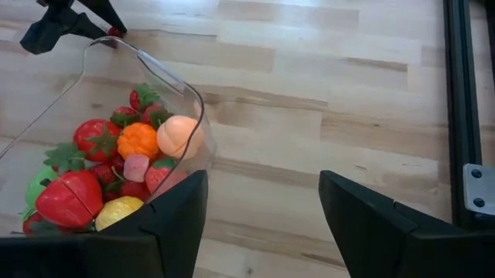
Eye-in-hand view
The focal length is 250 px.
**Question:** Which side of the gripper, from the camera's view, would an incorrect description put the yellow lemon on, right or left?
**Answer:** Right.

**Question:** Counting everything to the gripper's left as seen by the camera, is the yellow lemon one of the things counted?
**Answer:** Yes.

